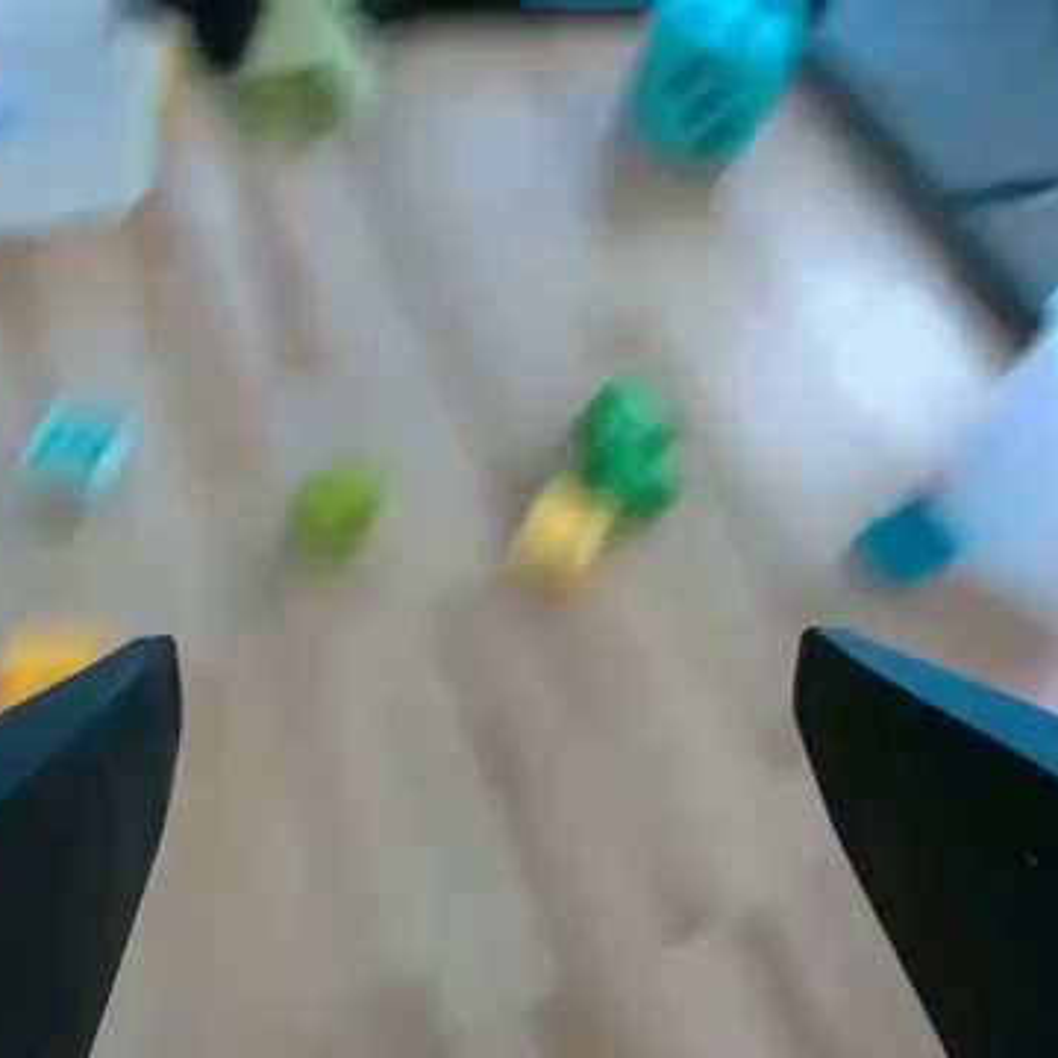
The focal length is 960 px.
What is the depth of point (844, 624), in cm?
43.6
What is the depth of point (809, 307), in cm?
55.0
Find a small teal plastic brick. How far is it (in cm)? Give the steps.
Location: (77, 454)
Edge pixels: (32, 437), (126, 461)
Size in the image = sqrt((126 - 32)^2 + (461 - 437)^2) = 97 px
Real size: about 3.9 cm
Distance from the camera = focal length * real size / size in the image = 960 * 3.9 / 97 = 38.6 cm
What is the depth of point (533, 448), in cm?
46.2
